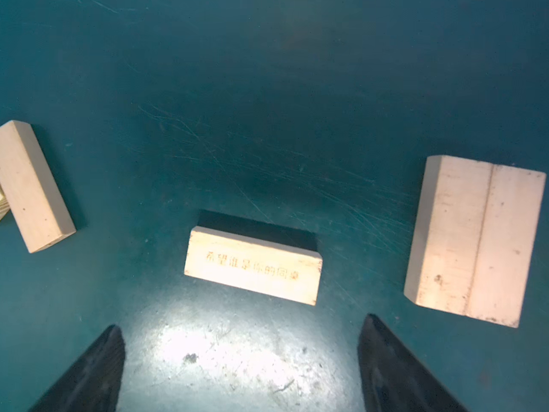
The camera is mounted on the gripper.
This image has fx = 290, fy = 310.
Range to the double-width block @ (474, 240) (cm)? No need to be exact. Number only.
=> 17
How far is the surface at (387, 105) from me, looking through this camera (cm)? No need to be exact. Number only.
=> 17
how far is it the double-width block @ (474, 240) to the surface at (453, 361)
In cm, please. No need to be exact. Number only.
=> 7
From the camera's point of view, is the surface at (531, 356) or the engraved bar @ (253, 269) farther away?
=> surface at (531, 356)
Give the 3D distance separating the surface at (318, 151) and the engraved bar @ (253, 269). In cm, please. No need to be exact. Number only.
=> 7
What distance is the surface at (59, 143) from the camera at (cm)? No need to be exact. Number only.
=> 16
